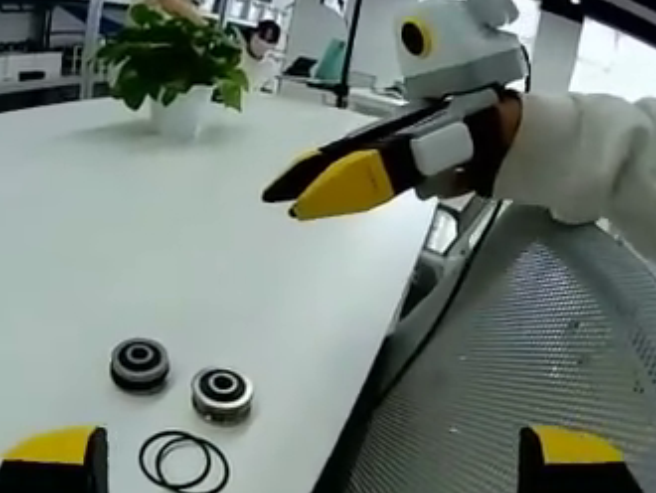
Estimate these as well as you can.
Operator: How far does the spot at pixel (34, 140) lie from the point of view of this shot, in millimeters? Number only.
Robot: 725
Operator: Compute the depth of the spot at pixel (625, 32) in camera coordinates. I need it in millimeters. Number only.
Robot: 4198
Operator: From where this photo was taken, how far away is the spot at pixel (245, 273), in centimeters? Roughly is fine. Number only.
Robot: 44
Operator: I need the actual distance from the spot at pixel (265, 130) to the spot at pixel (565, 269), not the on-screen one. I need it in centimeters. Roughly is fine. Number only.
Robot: 103
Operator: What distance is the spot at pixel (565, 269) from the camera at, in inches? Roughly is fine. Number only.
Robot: 10
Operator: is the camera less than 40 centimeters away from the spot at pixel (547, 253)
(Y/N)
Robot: Y
